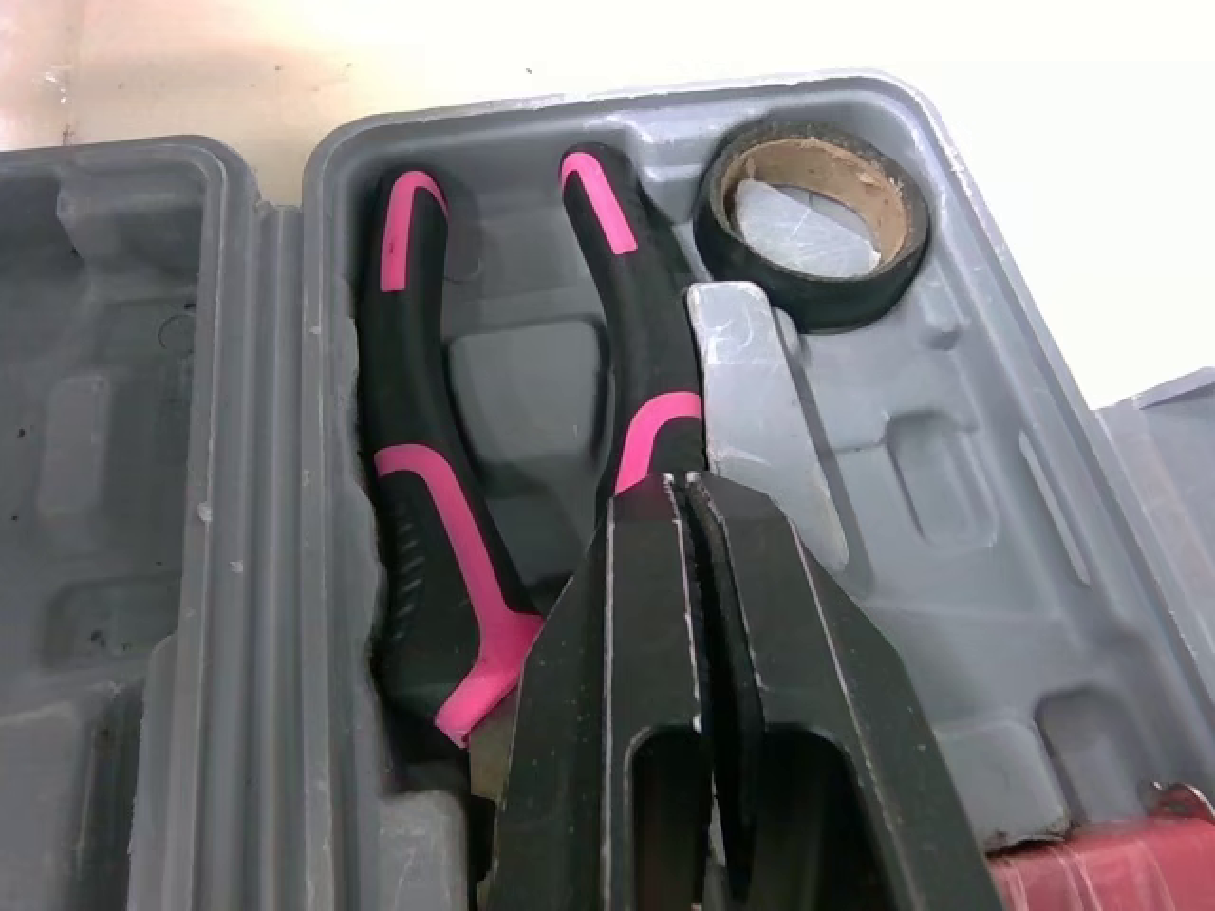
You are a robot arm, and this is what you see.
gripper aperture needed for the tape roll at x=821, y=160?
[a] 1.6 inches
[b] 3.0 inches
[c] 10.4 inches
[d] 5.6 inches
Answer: a
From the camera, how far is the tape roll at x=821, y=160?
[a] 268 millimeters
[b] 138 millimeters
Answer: b
